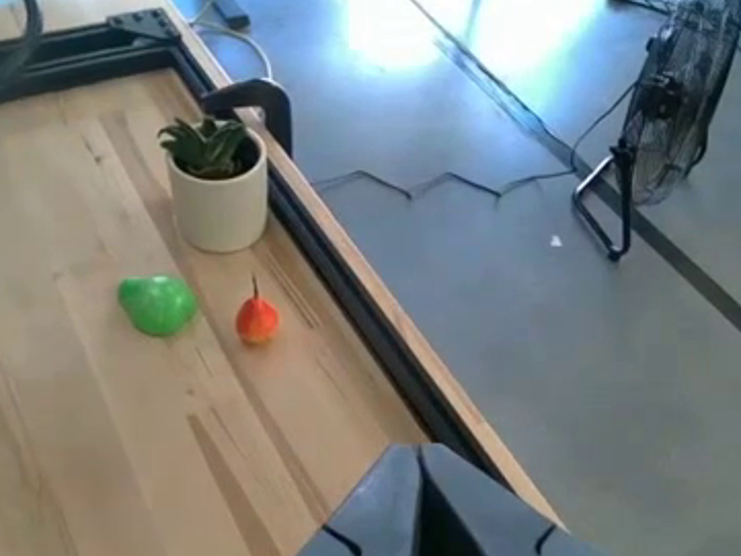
Which of the white potted plant or the green fruit located at (159,302) has the larger y coordinate if y increases downward in the image?
A) the white potted plant
B) the green fruit
-> B
If the green fruit located at (159,302) is the target, which direction of camera turn would correct the aim, right or left?
A) left
B) right
-> A
If y grows downward from the top of the photo, does the white potted plant have a bigger y than the green fruit located at (159,302)?
A) no
B) yes
-> A
